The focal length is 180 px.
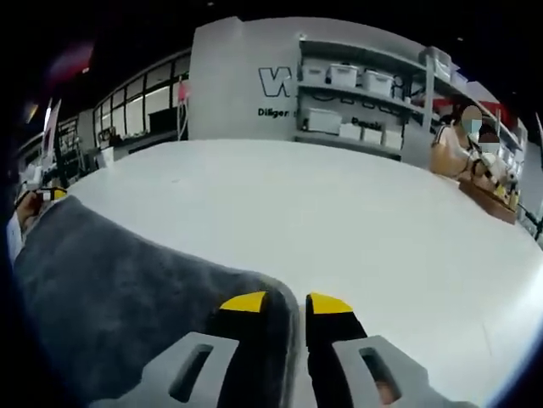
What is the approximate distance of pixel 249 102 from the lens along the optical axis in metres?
2.198

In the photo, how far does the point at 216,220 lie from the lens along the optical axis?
0.709ft

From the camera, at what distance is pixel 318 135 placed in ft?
5.983

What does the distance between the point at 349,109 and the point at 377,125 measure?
0.451m

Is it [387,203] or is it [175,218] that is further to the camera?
[387,203]

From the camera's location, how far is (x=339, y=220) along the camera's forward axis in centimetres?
23.3

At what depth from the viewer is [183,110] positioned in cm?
205.1

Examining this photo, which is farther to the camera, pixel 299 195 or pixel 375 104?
pixel 375 104

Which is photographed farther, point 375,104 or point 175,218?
point 375,104

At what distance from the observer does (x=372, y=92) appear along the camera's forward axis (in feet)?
4.457

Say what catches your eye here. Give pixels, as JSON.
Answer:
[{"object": "towel", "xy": [110, 280]}]

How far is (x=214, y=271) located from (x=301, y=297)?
2.96 inches

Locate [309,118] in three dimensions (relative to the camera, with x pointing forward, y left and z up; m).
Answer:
(1.860, -0.321, 1.075)

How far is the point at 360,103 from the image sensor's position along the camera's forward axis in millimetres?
1925

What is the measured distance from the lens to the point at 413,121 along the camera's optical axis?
1.790 metres

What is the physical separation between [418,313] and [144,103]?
16.841 ft

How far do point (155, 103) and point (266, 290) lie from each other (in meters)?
4.643

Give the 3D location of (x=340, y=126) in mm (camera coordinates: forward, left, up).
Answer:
(1772, -661, 957)
